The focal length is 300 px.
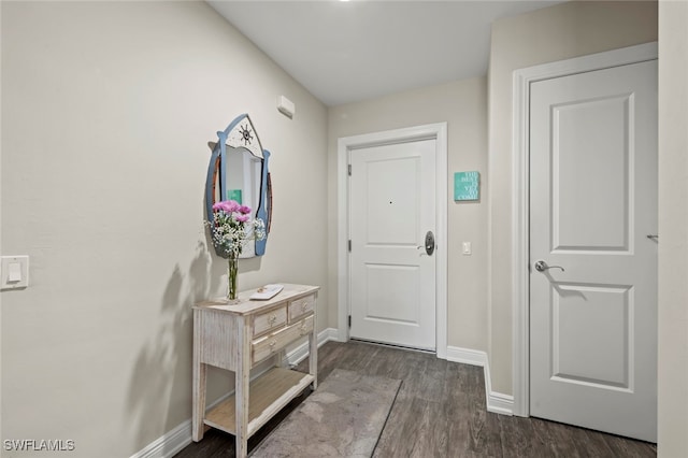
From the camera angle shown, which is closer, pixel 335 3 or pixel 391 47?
pixel 335 3

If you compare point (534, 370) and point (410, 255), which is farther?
point (410, 255)

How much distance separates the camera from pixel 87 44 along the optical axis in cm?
124

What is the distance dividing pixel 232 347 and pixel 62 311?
0.70 m

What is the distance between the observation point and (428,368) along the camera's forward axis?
8.38ft

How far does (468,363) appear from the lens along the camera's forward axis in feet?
8.64

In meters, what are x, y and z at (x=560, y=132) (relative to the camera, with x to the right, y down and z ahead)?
(1.33, -0.59, 1.82)

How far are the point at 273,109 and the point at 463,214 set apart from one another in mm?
1861

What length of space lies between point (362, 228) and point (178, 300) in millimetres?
1917

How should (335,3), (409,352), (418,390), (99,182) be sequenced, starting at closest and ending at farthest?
(99,182) < (335,3) < (418,390) < (409,352)

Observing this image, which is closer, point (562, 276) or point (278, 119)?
point (562, 276)

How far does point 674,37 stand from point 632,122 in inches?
53.0

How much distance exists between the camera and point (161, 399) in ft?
4.99

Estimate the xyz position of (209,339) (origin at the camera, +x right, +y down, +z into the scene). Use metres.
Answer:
(-0.72, 0.59, 1.59)

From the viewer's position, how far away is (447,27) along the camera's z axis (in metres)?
2.03

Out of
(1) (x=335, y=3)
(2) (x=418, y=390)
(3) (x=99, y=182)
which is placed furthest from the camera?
(2) (x=418, y=390)

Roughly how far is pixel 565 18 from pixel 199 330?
9.26ft

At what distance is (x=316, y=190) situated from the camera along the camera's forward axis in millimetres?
3021

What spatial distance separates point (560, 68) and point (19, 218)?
2.75 meters

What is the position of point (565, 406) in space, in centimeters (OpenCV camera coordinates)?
(134, 108, 180)

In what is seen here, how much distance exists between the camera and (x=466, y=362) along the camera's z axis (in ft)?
8.68

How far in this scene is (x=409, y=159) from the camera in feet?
9.66

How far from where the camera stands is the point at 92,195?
4.11 feet
